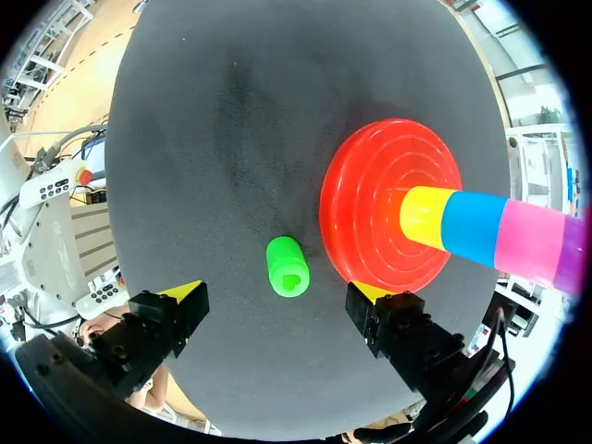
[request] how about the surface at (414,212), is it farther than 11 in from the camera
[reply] No.
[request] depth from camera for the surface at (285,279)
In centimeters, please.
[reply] Roughly 10.9 cm.
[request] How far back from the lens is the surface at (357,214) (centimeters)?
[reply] Somewhere near 13.5 cm.
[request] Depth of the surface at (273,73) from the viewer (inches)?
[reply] Around 5.3 in.
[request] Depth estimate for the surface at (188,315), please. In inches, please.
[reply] Approximately 3.0 in.
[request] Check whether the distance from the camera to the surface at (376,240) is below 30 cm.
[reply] Yes.
